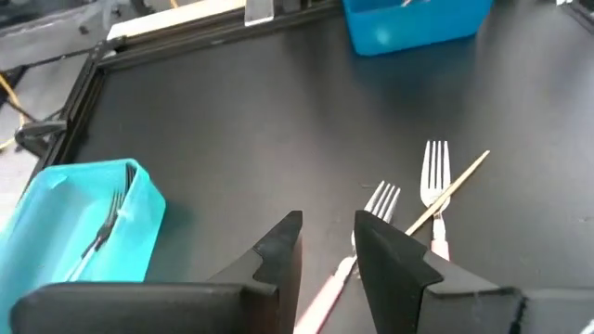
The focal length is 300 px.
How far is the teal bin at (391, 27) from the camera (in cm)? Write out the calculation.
Physical size: about 17.3 cm
Edge pixels: (348, 27), (478, 27)
Apparent size = 478 - 348 = 130 px
Distance = focal length * physical size / apparent size = 300 * 17.3 / 130 = 39.9 cm
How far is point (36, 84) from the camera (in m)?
2.263
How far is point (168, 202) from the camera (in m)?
0.353
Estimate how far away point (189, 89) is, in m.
0.463
